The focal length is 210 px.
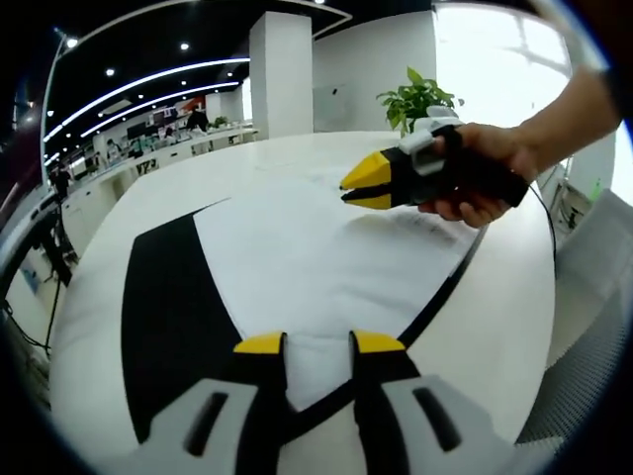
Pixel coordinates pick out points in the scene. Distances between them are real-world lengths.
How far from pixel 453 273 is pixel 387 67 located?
10.397ft

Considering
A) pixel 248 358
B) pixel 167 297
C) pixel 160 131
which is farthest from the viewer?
pixel 160 131

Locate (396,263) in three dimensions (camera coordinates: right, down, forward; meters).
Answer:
(0.066, 0.022, 0.169)

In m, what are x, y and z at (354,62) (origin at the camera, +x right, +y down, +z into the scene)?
(0.566, -2.765, 2.401)

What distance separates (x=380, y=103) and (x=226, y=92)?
17.850 ft

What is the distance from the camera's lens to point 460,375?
0.285 feet

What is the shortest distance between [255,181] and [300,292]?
0.975 feet

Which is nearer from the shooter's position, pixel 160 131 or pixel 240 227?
pixel 240 227

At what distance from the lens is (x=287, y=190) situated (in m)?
0.314

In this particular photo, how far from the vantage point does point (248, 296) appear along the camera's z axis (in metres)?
0.151

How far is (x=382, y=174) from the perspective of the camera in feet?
0.580

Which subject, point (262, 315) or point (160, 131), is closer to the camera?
point (262, 315)

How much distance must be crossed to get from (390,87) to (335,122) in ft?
3.882

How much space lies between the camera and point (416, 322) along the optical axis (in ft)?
0.419

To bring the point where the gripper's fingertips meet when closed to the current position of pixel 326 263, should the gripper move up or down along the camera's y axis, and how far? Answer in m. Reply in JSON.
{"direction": "up", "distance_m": 0.036}

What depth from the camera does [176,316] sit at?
13.1cm

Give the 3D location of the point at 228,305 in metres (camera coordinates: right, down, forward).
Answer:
(-0.069, 0.052, 0.144)

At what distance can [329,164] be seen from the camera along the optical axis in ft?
1.528

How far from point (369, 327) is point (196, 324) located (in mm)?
126

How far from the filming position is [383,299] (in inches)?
5.56

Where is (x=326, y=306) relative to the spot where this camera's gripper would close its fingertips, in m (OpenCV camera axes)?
(0.002, -0.010, 0.025)

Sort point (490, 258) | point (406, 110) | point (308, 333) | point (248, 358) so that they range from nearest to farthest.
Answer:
point (248, 358) → point (308, 333) → point (490, 258) → point (406, 110)

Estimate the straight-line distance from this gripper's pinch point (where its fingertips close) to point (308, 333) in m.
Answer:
0.013

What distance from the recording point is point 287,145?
2.442 feet

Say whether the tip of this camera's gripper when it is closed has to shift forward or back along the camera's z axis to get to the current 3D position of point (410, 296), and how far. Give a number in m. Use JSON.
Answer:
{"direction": "forward", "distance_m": 0.025}

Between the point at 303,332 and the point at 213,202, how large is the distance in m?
0.279

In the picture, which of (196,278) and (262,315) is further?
(196,278)
